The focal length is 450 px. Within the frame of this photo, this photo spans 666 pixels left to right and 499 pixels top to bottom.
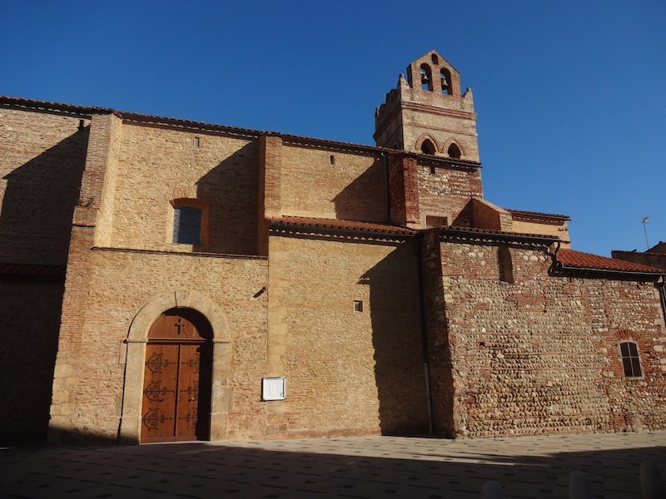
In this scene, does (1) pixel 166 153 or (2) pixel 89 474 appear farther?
(1) pixel 166 153

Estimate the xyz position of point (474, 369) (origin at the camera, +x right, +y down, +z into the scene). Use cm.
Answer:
(382, 325, 1214)

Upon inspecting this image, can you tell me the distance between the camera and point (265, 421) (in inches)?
438

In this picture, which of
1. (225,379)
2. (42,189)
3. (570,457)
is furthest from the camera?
(42,189)

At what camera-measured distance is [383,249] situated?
13625 millimetres

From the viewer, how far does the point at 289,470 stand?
7703 mm

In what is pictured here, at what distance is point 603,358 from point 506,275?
3.89 m

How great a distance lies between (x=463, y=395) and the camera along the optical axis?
11.8 meters

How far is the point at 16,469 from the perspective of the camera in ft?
24.7

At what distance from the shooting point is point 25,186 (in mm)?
13680

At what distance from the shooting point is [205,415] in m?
10.9

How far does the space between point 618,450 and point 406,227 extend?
847 centimetres

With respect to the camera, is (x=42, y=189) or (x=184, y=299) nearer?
(x=184, y=299)

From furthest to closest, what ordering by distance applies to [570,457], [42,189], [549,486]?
[42,189] > [570,457] > [549,486]

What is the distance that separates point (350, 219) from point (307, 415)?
726 centimetres

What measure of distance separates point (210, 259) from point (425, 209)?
342 inches

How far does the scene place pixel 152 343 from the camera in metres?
11.1

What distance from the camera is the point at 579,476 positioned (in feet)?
16.3

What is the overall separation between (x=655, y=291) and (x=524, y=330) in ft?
19.4

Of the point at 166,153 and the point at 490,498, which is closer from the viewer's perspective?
the point at 490,498

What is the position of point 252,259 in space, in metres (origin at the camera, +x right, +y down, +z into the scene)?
(-2.17, 0.26, 12.10)

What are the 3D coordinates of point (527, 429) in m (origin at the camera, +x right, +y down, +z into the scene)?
(5.27, 4.88, 12.16)

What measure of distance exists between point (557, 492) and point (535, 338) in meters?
7.30
